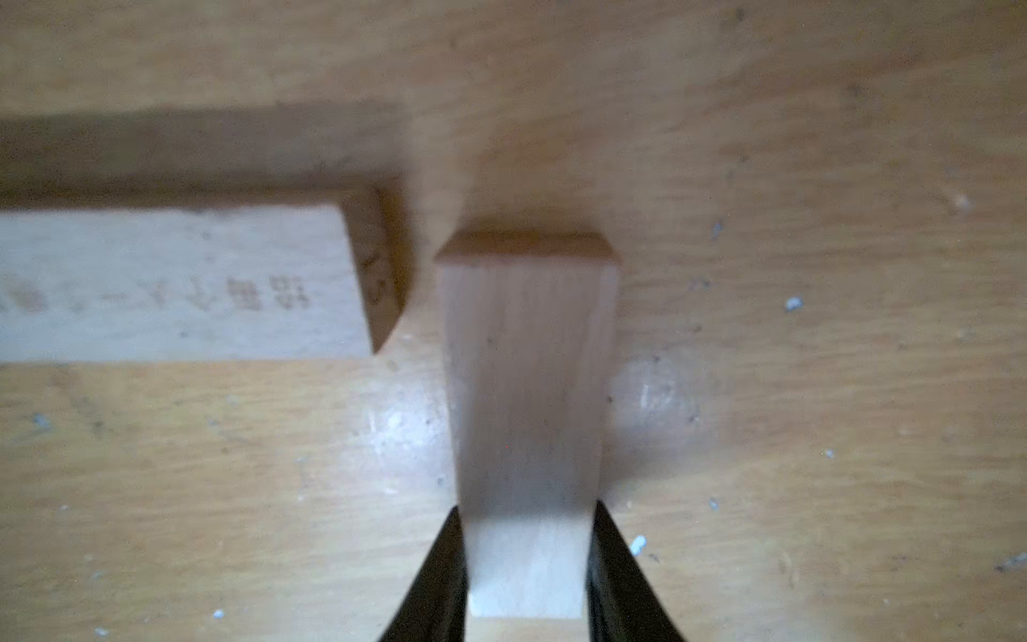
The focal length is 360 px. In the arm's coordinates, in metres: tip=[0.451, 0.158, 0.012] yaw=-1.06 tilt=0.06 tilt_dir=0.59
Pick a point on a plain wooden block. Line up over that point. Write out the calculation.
Plain wooden block: pixel (240, 277)
Where the gripper would land: (519, 523)
Error right in the image ~ -0.045 m
Error up in the image ~ 0.067 m
Image right, in the arm's axes = (cos(yaw), sin(yaw)) = (cos(-1.06), sin(-1.06)) = (0.489, -0.872)
Image up, in the arm's axes = (-sin(yaw), cos(yaw)) = (0.872, 0.489)
Move = error right * image right + error up * image up = -0.045 * (0.489, -0.872) + 0.067 * (0.872, 0.489) = (0.036, 0.072) m
Goal = tip + move = (0.451, 0.158) + (0.036, 0.072) = (0.487, 0.230) m
Distance to move = sqrt(0.036**2 + 0.072**2) = 0.080 m
Already lined up (within 0.02 m)? 0.080 >= 0.02, so no
